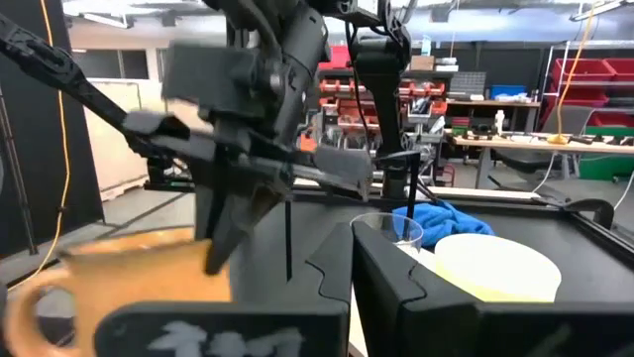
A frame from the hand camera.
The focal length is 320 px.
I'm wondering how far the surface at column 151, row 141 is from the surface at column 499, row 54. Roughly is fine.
roughly 424 cm

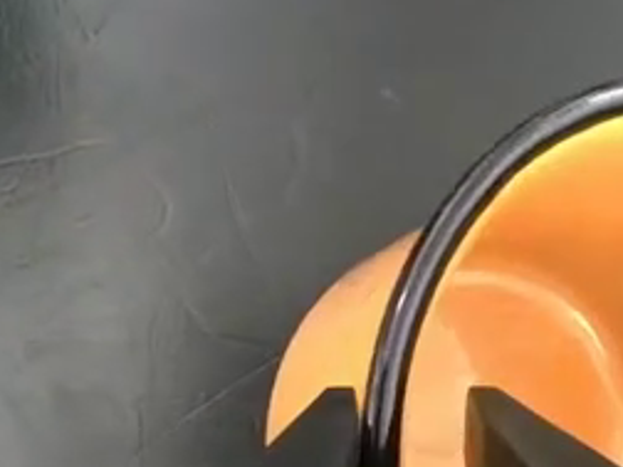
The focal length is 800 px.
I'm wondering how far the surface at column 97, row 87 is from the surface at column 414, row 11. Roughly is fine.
roughly 9 cm

